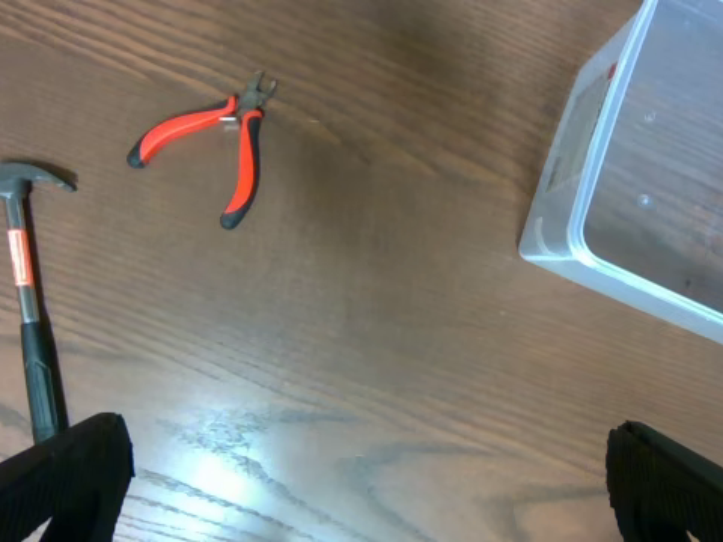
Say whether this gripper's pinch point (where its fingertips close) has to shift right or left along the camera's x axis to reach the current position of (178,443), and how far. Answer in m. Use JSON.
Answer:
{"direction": "left", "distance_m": 0.122}

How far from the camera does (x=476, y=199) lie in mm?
358

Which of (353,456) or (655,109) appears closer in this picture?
(353,456)

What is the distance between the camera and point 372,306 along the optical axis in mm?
345

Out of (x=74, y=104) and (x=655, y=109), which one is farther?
(x=655, y=109)

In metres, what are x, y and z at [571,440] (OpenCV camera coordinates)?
(0.155, 0.125, 0.356)

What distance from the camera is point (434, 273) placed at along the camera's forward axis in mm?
351

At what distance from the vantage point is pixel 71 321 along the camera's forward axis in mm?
320

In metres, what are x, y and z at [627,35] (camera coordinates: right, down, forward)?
(0.160, -0.141, 0.288)

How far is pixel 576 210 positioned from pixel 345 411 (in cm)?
19.7

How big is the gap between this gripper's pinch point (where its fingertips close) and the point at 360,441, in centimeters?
25.7

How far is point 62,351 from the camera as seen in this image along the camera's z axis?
1.045 feet

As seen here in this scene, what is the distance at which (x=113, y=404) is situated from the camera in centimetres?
32.0

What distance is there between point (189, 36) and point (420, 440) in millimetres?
325

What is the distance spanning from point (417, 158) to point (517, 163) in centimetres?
7.6

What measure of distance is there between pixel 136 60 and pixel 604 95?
0.303 m

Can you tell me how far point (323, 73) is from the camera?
35.0 centimetres

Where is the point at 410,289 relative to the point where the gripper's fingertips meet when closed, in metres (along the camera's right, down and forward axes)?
(0.034, -0.020, 0.253)

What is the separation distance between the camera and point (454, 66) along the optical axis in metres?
0.363

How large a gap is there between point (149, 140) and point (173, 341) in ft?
0.440

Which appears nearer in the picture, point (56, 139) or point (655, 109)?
point (56, 139)

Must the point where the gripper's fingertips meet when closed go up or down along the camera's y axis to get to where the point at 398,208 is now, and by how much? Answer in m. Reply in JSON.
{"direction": "up", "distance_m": 0.079}

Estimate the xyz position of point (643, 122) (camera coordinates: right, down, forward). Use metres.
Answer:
(0.220, -0.116, 0.375)

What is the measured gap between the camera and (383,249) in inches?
13.70

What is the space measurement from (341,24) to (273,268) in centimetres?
18.4
